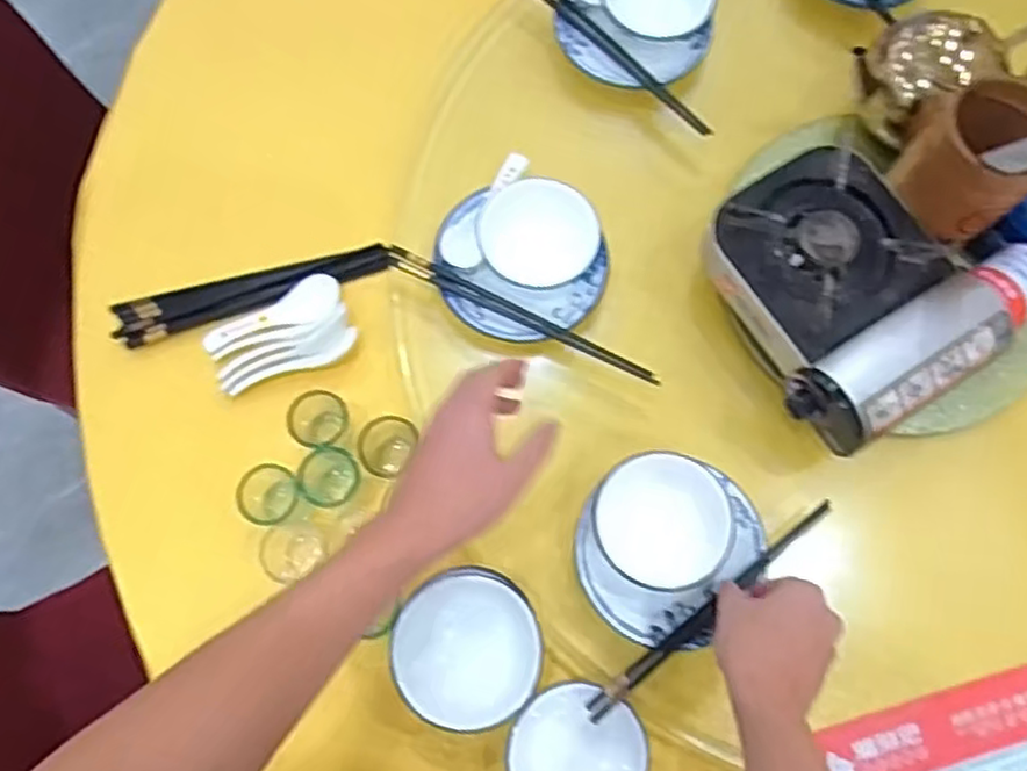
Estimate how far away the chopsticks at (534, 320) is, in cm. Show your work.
Edges: (388, 253), (653, 373)
Actual size ≈ 26.9 cm
Size in pixels = sqrt((653 - 388)^2 + (373 - 253)^2) = 291 px
Focal length ≈ 800 px
Depth = focal length * actual size / size in pixels = 800 * 26.9 / 291 = 74.0 cm
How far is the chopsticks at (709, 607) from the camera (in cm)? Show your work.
Edges: (589, 718), (830, 509)
Actual size ≈ 26.5 cm
Size in pixels = sqrt((830 - 589)^2 + (718 - 509)^2) = 319 px
Depth = focal length * actual size / size in pixels = 800 * 26.5 / 319 = 66.5 cm
